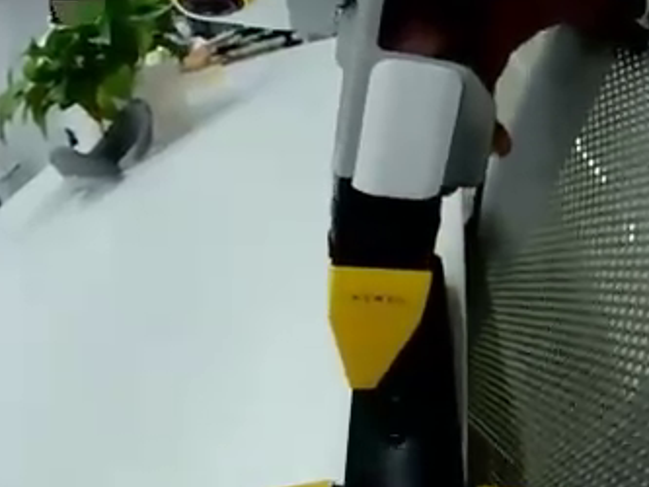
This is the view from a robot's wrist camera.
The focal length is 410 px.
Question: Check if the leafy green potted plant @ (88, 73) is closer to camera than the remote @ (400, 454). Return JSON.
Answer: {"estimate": false}

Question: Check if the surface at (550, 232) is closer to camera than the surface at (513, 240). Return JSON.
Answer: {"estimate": true}

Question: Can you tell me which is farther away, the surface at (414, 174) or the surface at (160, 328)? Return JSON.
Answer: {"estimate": "surface at (160, 328)"}

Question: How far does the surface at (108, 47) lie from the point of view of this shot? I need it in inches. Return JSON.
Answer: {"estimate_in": 19.7}

